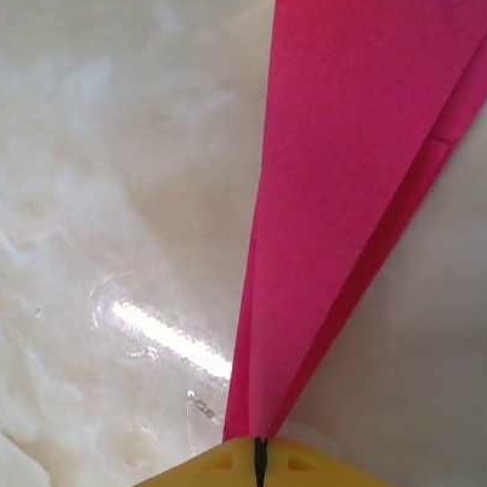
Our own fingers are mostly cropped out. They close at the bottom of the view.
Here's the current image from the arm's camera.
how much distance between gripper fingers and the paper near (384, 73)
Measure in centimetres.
7.9
